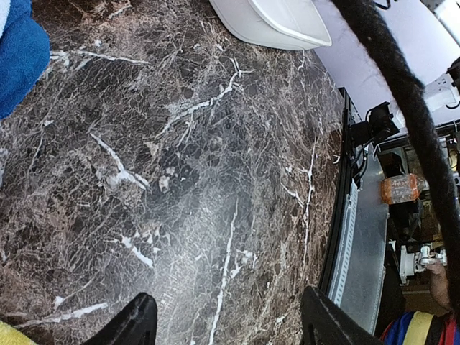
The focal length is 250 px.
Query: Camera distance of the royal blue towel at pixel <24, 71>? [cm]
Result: 13.4
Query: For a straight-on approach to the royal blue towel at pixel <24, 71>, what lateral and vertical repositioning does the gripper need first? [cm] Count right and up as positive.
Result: -15.5, 10.3
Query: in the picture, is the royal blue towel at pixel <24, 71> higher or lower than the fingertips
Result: higher
